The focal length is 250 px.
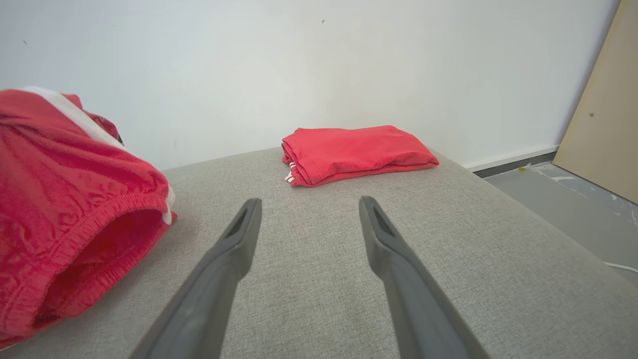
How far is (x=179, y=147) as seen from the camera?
570mm

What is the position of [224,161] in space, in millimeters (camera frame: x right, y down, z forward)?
(-171, -63, 433)

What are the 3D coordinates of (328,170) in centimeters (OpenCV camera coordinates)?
(1.1, -3.3, 30.7)

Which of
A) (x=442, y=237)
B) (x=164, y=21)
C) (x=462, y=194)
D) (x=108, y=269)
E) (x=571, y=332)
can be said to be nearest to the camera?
(x=571, y=332)

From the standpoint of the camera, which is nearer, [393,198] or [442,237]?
[442,237]

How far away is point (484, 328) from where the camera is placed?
0.557ft

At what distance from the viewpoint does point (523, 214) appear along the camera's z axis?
10.40 inches

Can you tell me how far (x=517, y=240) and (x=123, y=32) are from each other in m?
0.70

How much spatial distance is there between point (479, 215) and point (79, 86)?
72.7cm

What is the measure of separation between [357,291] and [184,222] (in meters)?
0.21

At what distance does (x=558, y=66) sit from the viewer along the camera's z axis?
2.319 feet

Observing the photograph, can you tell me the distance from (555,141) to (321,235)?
1094mm

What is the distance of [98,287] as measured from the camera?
0.613ft

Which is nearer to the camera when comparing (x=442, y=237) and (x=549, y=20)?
(x=442, y=237)

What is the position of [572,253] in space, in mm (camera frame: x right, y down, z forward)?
(236, 53, 217)

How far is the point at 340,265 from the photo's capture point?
0.22 metres

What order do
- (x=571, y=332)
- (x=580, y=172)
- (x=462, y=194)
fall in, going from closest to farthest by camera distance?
(x=571, y=332), (x=462, y=194), (x=580, y=172)

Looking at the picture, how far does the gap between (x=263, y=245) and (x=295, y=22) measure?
490 millimetres

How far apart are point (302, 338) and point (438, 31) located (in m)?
0.71

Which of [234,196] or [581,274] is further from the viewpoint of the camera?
[234,196]

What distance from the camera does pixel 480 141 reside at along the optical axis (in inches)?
30.75

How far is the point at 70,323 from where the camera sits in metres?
0.19

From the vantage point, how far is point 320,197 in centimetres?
30.1
